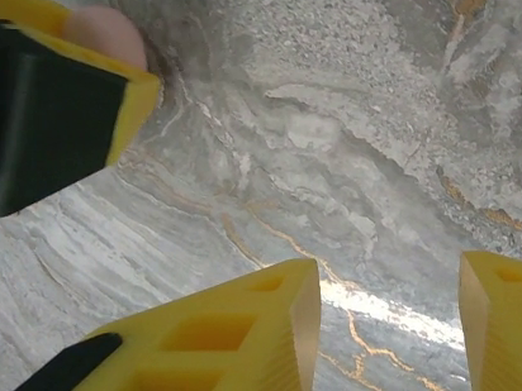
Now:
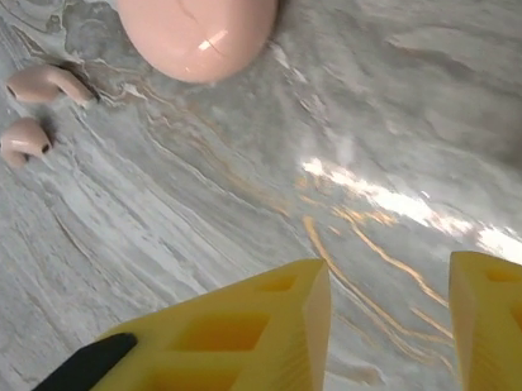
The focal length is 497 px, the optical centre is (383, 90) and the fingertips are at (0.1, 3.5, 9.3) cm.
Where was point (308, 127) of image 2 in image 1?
[223, 153]
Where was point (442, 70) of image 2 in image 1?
[295, 107]
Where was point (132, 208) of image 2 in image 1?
[101, 234]
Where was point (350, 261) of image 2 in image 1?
[254, 241]
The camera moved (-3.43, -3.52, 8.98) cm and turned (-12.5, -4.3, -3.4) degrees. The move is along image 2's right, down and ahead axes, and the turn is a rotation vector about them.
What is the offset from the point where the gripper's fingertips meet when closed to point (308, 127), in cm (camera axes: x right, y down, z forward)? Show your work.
Match in image 1: (223, 153)
Lens distortion: small
Without the rotation = (223, 153) rotated by (12.5, 4.3, 3.4) degrees = (263, 36)
Disparity in y = 36 - 127 = -91 px
Pixels from centre = 36 - 90 = -54 px
Depth = (focal length * move down - pixels from centre * move ahead) / disparity = (497 * (-3.52) - (-54) * 8.98) / (-91) = (-1749.44 - (-484.92)) / (-91) = -1264.52 / (-91) = 13.9 cm
Right of the camera = (x - centre x) * depth / focal length = (308 - 383) * 13.9 / 497 = -2.1 cm
Down from the camera = (y - centre y) * depth / focal length = (127 - 90) * 13.9 / 497 = 1.0 cm
From the fingertips = (right, down, depth) - fingertips = (-2.1, 1.0, 13.9) - (0.1, 3.5, 9.3) = (-2.2, -2.5, 4.6) cm
If I closed now, would that point be between the fingertips? no
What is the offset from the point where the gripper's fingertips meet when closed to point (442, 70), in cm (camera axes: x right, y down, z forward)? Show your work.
Match in image 1: (295, 107)
Lens distortion: small
Without the rotation = (295, 107) rotated by (12.5, 4.3, 3.4) degrees = (334, -6)
Disparity in x = 334 - 442 = -108 px
Pixels from centre = 334 - 383 = -49 px
Depth = (focal length * move right - pixels from centre * move ahead) / disparity = (497 * (-3.43) - (-49) * 8.98) / (-108) = (-1704.71 - (-440.02)) / (-108) = -1264.69 / (-108) = 11.7 cm
Right of the camera = (x - centre x) * depth / focal length = (442 - 383) * 11.7 / 497 = 1.4 cm
Down from the camera = (y - centre y) * depth / focal length = (70 - 90) * 11.7 / 497 = -0.5 cm
From the fingertips = (right, down, depth) - fingertips = (1.4, -0.5, 11.7) - (0.1, 3.5, 9.3) = (1.3, -4.0, 2.4) cm
If I closed now, would that point be between the fingertips? no
